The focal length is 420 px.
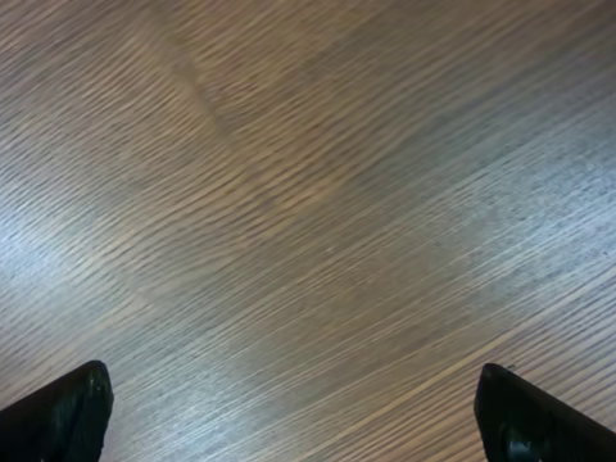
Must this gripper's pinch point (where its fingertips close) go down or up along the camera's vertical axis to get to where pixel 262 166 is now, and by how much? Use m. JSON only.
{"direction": "up", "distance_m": 0.063}

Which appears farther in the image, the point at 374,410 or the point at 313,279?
the point at 374,410

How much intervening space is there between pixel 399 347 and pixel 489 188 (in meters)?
0.092

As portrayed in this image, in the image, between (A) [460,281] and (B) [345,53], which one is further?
(A) [460,281]

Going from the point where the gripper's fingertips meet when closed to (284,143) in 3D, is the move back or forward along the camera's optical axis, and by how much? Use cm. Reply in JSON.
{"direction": "forward", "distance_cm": 8.6}

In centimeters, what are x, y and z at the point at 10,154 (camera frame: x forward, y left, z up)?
(16.7, 12.3, 3.2)

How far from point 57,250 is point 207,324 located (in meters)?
0.076

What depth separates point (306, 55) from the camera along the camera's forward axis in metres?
0.171

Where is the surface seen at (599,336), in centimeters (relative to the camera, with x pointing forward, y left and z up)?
(23.5, -16.2, -5.9)

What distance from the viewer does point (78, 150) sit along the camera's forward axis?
6.69 inches

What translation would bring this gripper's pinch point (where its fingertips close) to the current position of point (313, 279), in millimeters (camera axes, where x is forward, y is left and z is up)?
(107, -6, 11)

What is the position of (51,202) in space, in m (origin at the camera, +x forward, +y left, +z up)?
(0.175, 0.110, 0.012)

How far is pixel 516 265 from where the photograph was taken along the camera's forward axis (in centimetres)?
21.4

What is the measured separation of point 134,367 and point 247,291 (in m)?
0.069

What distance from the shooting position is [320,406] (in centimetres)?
22.5

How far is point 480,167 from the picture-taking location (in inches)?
7.70

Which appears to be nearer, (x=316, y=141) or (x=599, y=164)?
(x=316, y=141)

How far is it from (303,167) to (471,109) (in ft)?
0.260

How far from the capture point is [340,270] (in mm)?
202

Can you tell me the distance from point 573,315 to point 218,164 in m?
0.202

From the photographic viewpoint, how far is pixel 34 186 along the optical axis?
0.172 meters

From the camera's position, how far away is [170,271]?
19.1 centimetres

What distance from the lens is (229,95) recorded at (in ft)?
0.562

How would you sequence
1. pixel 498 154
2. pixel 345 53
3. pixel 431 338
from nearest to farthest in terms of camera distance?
pixel 345 53
pixel 498 154
pixel 431 338

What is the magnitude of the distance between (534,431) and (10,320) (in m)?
0.212

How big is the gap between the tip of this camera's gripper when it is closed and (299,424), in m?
0.150

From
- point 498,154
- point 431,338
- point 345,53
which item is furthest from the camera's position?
point 431,338
